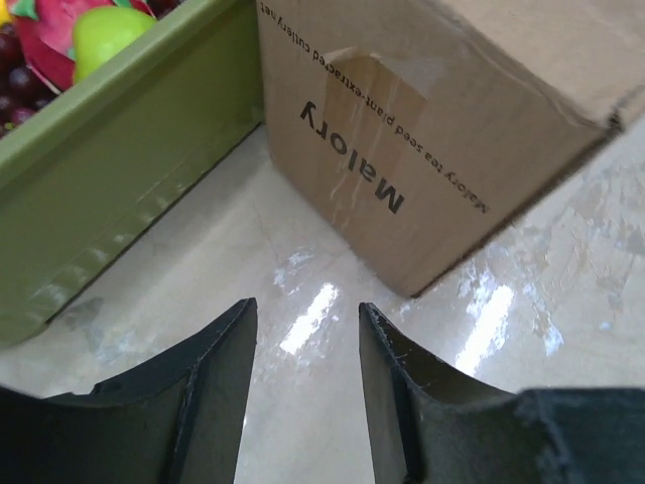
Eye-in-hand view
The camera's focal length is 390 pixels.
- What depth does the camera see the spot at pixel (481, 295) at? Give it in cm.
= 31.9
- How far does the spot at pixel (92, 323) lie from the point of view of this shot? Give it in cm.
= 29.7
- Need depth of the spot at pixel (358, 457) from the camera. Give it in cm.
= 27.6
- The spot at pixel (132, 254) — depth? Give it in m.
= 0.315
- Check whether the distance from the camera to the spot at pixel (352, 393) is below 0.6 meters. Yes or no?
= Yes.
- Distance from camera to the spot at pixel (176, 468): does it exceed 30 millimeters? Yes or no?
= Yes.
